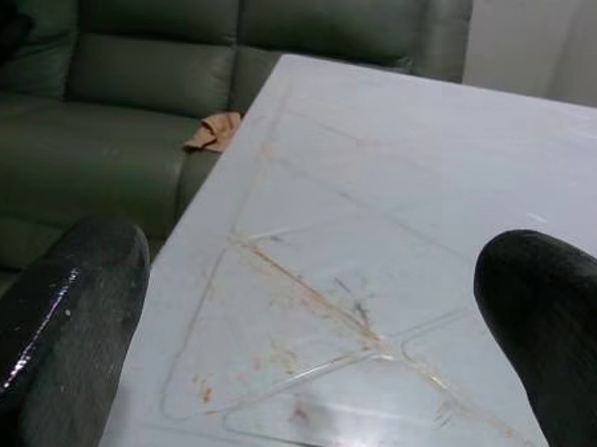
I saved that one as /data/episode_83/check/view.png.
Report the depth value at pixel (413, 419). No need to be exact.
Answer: 23 cm
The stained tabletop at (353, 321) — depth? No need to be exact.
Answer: 28 cm
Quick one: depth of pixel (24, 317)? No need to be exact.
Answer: 6 cm
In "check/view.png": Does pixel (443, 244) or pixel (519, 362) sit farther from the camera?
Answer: pixel (443, 244)
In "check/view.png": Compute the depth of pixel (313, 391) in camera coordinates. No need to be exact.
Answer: 23 cm
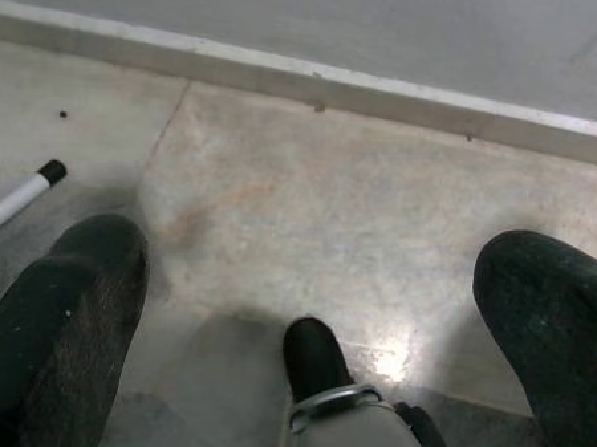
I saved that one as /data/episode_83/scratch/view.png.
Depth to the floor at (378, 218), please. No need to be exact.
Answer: 69 cm
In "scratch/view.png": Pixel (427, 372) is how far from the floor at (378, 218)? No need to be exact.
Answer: 19 cm
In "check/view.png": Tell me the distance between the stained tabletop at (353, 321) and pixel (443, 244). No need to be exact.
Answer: 12 cm
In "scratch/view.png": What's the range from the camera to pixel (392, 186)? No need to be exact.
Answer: 69 cm
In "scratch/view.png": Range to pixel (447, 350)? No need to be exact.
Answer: 66 cm
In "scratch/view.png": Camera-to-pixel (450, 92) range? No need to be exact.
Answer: 61 cm
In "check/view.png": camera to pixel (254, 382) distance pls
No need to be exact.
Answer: 23 cm
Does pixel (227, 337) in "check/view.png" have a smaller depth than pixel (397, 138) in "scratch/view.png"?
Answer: yes
